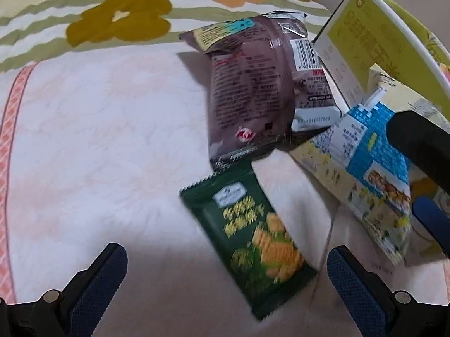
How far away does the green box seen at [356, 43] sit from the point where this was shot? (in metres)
~0.207 metres
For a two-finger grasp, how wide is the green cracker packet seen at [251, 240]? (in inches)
~1.9 inches
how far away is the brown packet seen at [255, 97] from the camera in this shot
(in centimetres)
~15.7 centimetres
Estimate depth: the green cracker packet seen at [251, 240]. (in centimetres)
~14.7 centimetres
